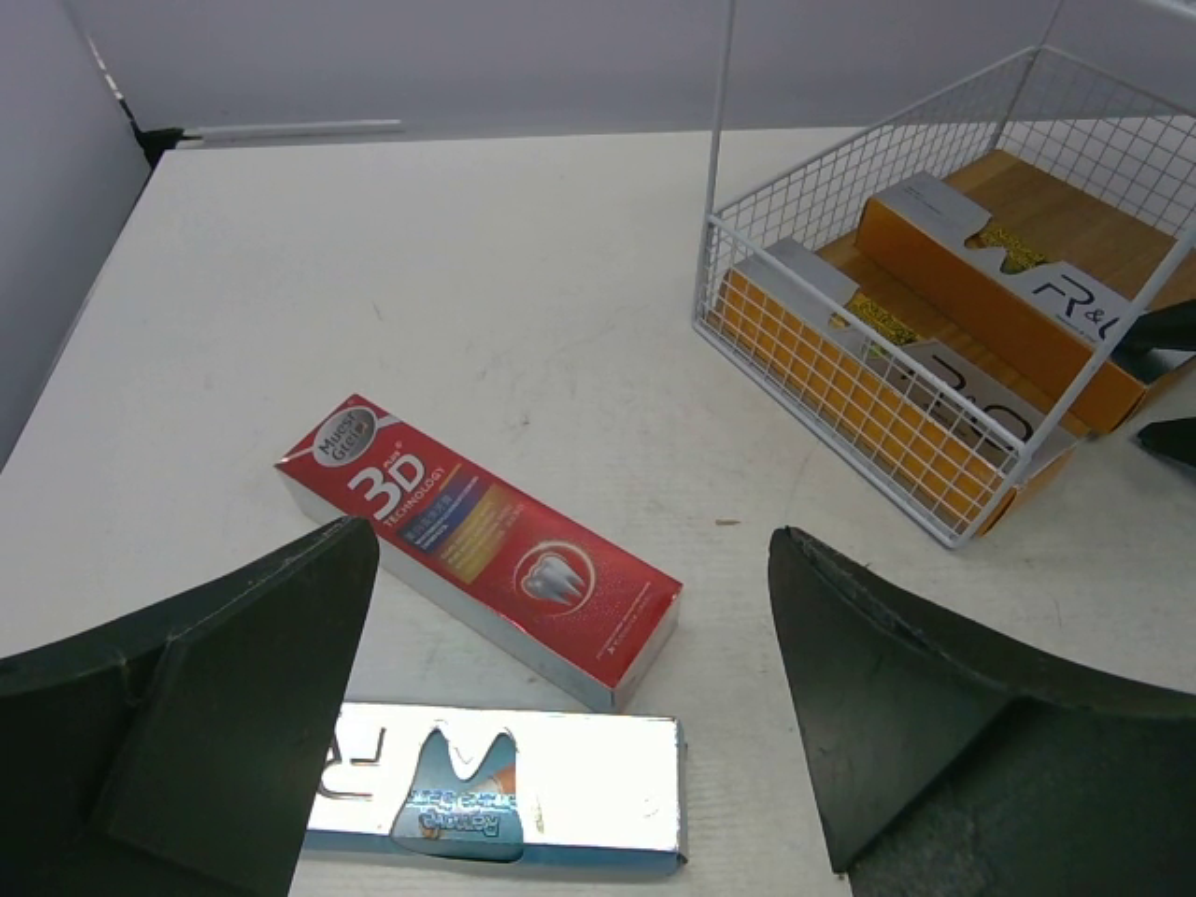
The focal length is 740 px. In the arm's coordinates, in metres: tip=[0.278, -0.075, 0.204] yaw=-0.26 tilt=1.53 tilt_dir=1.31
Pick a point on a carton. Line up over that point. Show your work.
Carton: pixel (557, 597)
Spot straight below the gripper: (586, 750)
Offset right in the image: about -0.012 m
Offset up in the image: about 0.062 m
Image right, in the arm's axes = (cos(yaw), sin(yaw)) = (cos(-0.26), sin(-0.26)) = (0.966, -0.257)
Image up, in the arm's axes = (-sin(yaw), cos(yaw)) = (0.257, 0.966)
Move = offset right * image right + offset up * image up = -0.012 * (0.966, -0.257) + 0.062 * (0.257, 0.966) = (0.004, 0.063) m
Goal = tip + move = (0.278, -0.075) + (0.004, 0.063) = (0.282, -0.012) m
Length of the move = sqrt(0.004^2 + 0.063^2) = 0.063 m
Lined up already (within 0.02 m)? 0.063 >= 0.02, so no
